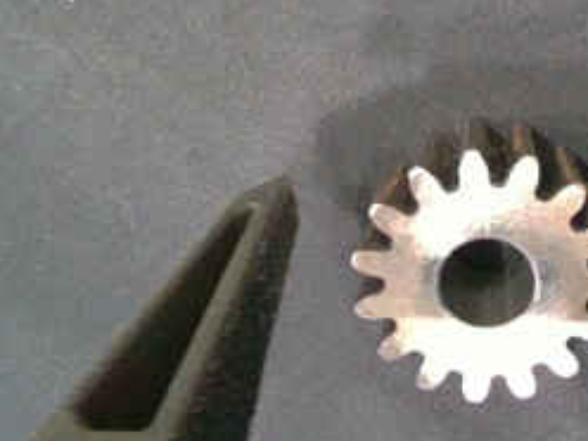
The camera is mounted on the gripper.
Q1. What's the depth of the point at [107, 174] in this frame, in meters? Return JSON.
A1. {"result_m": 0.148}

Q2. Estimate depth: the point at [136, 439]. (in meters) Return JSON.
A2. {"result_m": 0.080}

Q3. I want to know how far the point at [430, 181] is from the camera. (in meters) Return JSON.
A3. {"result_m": 0.106}

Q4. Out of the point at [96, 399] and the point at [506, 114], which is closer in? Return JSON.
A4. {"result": "point at [96, 399]"}

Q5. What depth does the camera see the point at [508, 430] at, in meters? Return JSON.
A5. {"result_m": 0.147}

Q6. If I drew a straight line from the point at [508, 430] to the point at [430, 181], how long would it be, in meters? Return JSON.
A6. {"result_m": 0.067}

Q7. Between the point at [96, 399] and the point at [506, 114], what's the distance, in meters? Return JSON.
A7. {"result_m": 0.078}

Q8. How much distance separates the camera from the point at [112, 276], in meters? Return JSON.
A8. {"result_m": 0.155}

